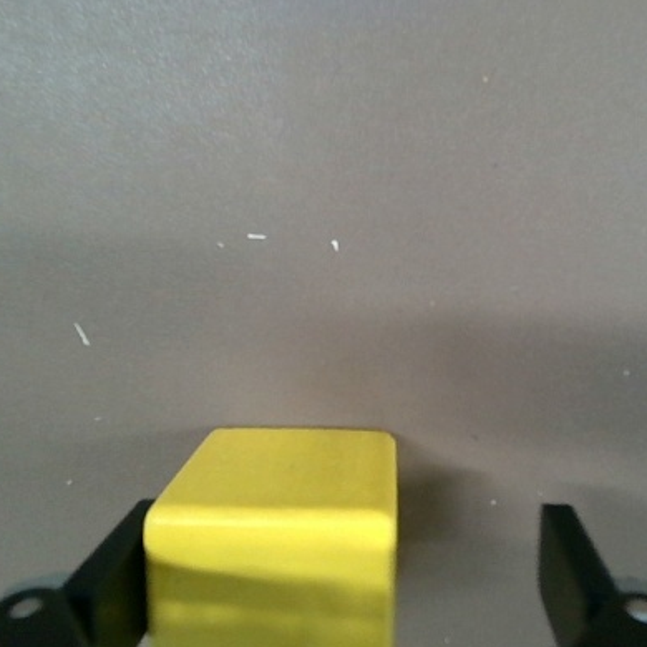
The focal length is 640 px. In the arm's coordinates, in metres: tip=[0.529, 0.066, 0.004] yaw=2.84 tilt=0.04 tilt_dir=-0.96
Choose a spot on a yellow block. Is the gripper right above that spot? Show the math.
Yellow block: pixel (277, 551)
Spot straight below the gripper: (363, 521)
Gap right in the picture ≈ -0.014 m
Gap up in the picture ≈ 0.010 m (measured in the arm's xy plane; from this camera angle, the point appears below the landing spot)
Picture right, in the arm's axes = (cos(yaw), sin(yaw)) = (cos(2.84), sin(2.84)) = (-0.955, 0.297)
Picture up, in the arm's axes = (-sin(yaw), cos(yaw)) = (-0.297, -0.955)
Move = gap right × picture right + gap up × picture up = -0.014 × (-0.955, 0.297) + 0.010 × (-0.297, -0.955) = (0.010, -0.014) m
Goal = tip + move = (0.529, 0.066) + (0.010, -0.014) = (0.539, 0.052) m
Distance to move = √(0.010² + (-0.014)²) = 0.017 m
Lined up (within 0.02 m)? 0.017 < 0.02, so yes
